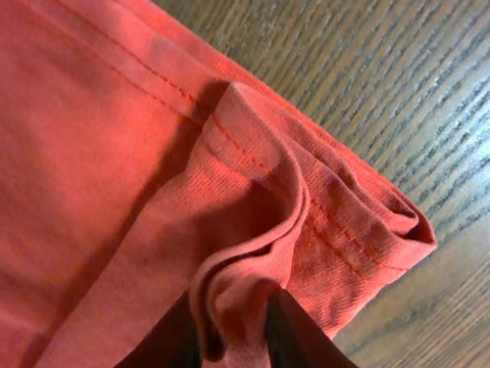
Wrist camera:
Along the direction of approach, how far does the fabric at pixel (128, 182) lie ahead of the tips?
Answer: 2.0 cm
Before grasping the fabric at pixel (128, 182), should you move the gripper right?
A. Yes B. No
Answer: B
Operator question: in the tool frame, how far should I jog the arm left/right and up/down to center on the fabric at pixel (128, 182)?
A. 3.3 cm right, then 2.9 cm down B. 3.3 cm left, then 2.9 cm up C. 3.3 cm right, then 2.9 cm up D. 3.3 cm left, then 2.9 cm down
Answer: B
